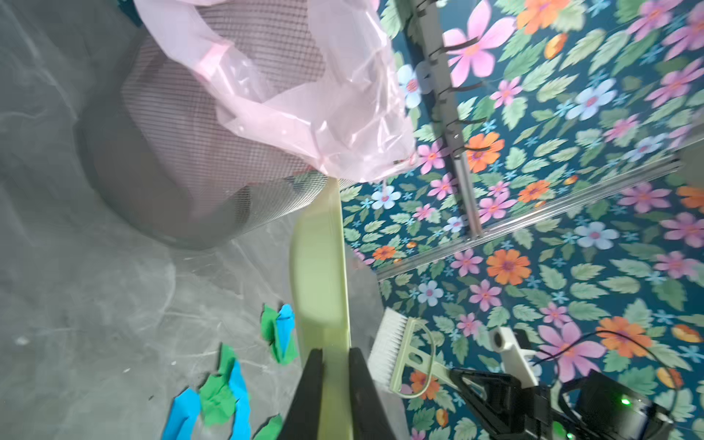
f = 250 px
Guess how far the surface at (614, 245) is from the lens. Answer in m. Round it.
0.70 meters

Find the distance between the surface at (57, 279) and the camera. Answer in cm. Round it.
19 centimeters

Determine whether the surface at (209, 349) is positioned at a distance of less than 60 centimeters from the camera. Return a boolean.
true

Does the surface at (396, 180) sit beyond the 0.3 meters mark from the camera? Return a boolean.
true

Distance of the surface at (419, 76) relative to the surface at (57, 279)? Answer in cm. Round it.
58 centimeters

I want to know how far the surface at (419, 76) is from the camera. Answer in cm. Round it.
50 centimeters

